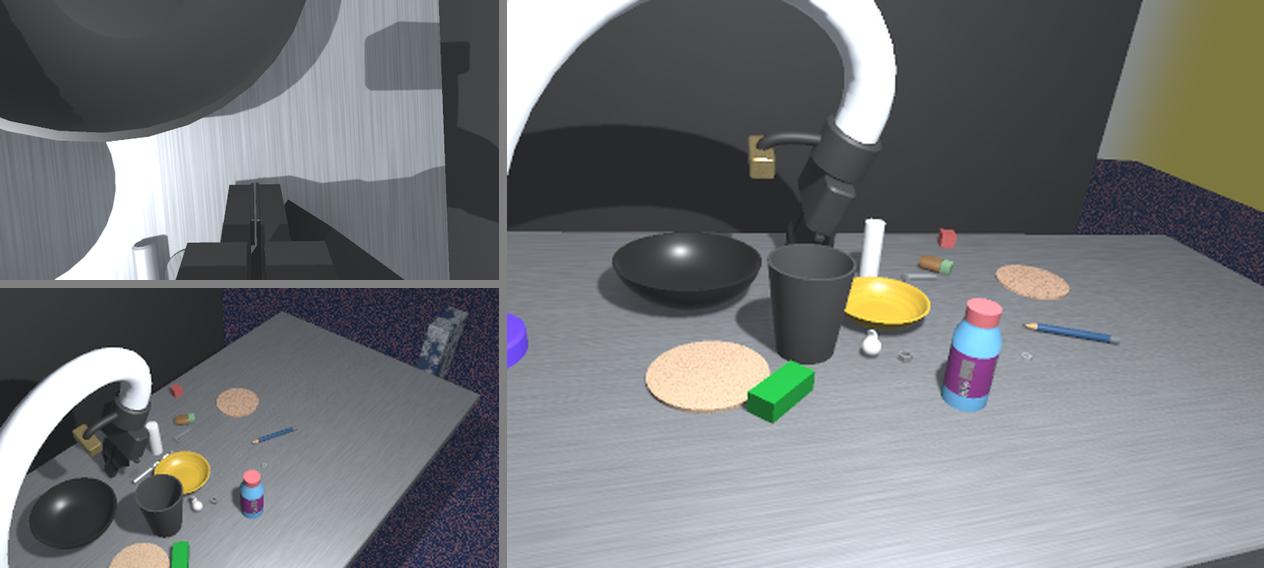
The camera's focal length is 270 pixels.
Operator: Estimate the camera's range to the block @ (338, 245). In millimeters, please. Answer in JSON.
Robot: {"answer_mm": 108}
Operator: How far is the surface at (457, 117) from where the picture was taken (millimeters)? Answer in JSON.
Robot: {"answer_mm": 429}
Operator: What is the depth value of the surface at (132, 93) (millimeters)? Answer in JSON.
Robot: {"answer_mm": 114}
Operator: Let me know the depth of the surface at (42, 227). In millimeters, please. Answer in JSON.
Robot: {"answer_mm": 122}
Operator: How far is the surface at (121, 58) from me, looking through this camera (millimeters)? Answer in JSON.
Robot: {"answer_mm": 123}
